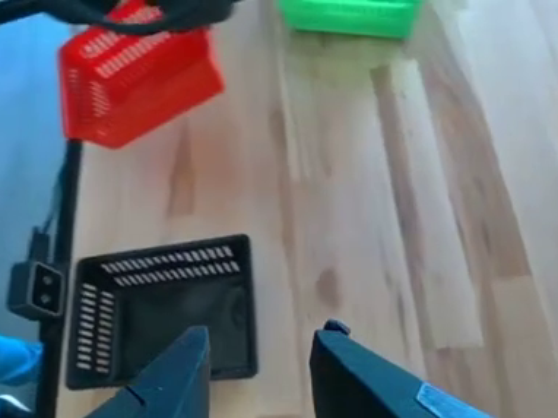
left/right shift for the black basket located at (165, 307) - Left: 0.057 meters
the black basket located at (165, 307) approach depth from the fingertips - 0.294 meters
